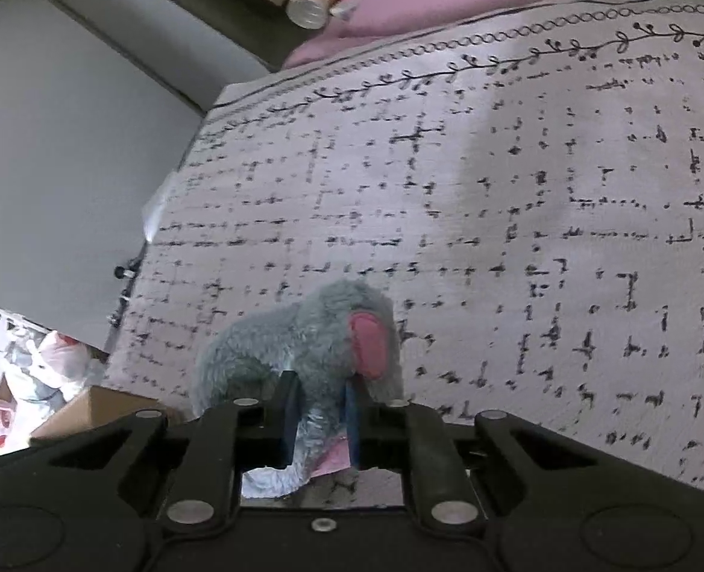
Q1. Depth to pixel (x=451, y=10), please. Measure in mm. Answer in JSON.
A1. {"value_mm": 378}

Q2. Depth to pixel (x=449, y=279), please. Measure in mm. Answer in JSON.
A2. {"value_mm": 275}

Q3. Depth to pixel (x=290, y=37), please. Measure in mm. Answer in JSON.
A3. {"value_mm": 589}

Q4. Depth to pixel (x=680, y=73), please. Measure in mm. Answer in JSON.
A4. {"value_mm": 208}

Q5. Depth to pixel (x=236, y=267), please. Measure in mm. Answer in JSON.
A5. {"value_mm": 398}

